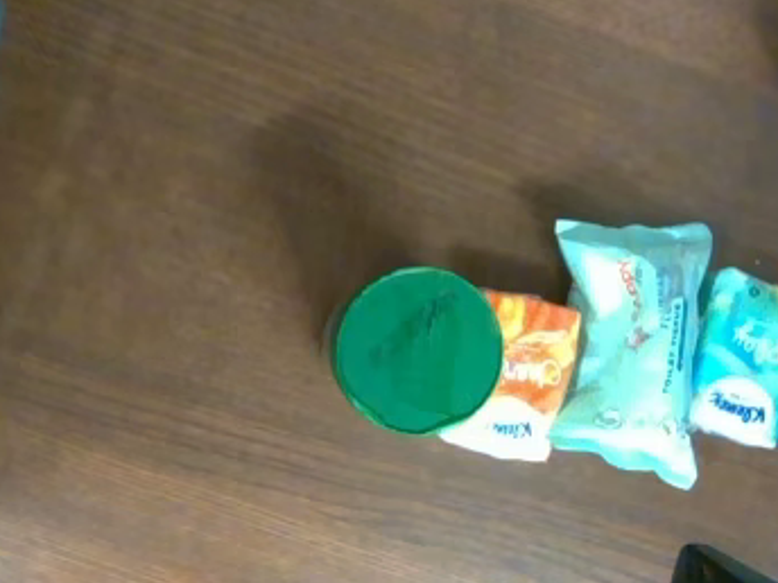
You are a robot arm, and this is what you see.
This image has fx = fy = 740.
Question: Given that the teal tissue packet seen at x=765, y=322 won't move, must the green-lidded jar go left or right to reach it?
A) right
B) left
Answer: A

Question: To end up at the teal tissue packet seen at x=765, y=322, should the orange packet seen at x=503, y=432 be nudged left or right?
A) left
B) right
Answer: B

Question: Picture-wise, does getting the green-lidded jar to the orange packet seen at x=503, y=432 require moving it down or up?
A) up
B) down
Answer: B

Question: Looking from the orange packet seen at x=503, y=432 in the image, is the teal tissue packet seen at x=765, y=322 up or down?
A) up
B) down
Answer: A

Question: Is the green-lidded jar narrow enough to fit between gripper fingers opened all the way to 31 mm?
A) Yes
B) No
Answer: B

